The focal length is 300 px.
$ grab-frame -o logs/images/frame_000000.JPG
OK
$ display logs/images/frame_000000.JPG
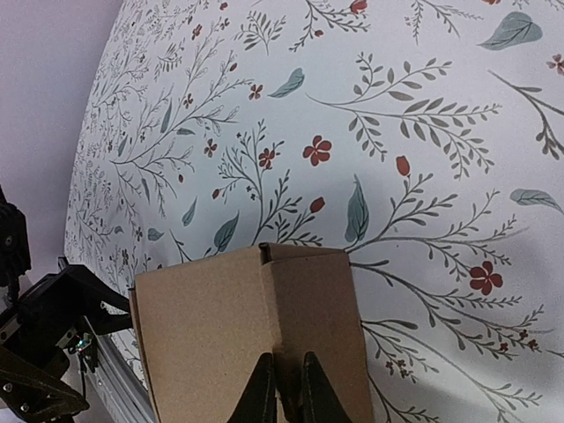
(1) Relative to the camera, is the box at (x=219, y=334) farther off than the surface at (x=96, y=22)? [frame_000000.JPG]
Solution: No.
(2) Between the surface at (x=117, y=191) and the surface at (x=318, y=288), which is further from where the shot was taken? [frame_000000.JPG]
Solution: The surface at (x=117, y=191).
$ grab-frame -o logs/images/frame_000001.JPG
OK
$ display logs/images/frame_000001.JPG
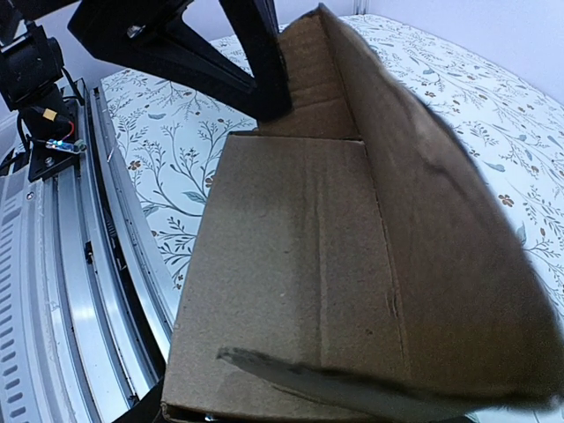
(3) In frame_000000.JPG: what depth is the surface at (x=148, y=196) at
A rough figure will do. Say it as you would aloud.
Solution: Twenty-seven centimetres.
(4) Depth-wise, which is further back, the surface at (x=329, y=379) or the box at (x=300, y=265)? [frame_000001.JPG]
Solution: The box at (x=300, y=265).
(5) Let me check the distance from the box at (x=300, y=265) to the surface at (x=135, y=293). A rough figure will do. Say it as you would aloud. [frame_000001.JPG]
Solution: Sixteen centimetres.
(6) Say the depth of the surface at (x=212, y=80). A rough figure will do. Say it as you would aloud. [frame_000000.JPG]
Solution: Twenty-two centimetres.
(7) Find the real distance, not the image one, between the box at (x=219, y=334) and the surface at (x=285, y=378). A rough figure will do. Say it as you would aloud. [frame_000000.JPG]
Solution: Four centimetres.
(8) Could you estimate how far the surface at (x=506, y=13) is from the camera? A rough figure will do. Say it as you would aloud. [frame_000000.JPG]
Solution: Ten centimetres.
